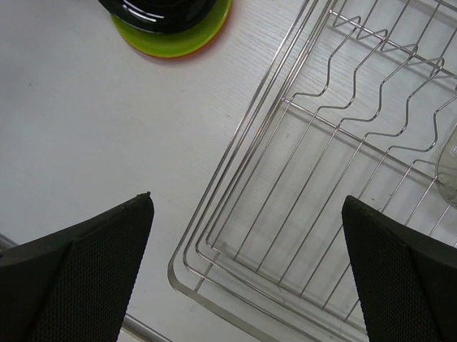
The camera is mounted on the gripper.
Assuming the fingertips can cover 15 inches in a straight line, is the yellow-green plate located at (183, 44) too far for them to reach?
nope
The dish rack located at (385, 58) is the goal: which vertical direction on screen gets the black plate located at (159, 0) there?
down
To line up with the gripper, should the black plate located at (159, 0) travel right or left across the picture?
right
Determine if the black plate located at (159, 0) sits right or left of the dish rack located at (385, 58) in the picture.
left
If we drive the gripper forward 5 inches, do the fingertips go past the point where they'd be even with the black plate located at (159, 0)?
nope
